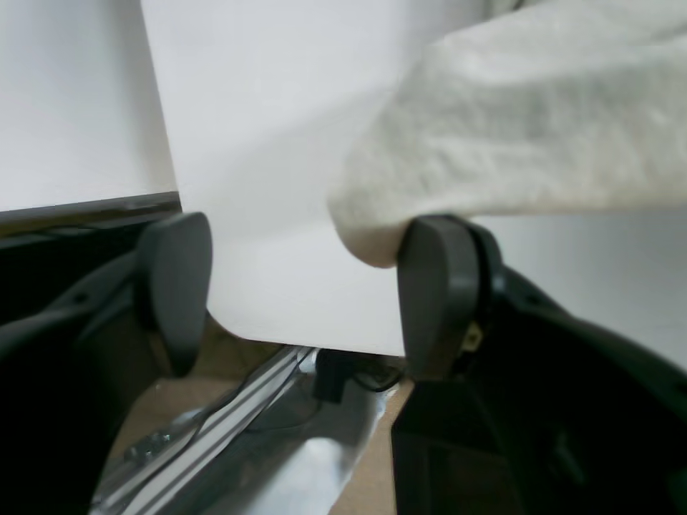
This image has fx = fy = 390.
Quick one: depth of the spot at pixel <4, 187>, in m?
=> around 0.399 meters
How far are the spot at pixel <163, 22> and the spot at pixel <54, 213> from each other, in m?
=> around 0.278 meters
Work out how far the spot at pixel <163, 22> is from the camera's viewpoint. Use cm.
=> around 30.4 centimeters
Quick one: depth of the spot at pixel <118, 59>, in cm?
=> around 47.1 centimeters
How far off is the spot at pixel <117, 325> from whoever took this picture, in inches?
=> around 2.9 inches
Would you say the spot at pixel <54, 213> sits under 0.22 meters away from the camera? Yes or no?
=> no
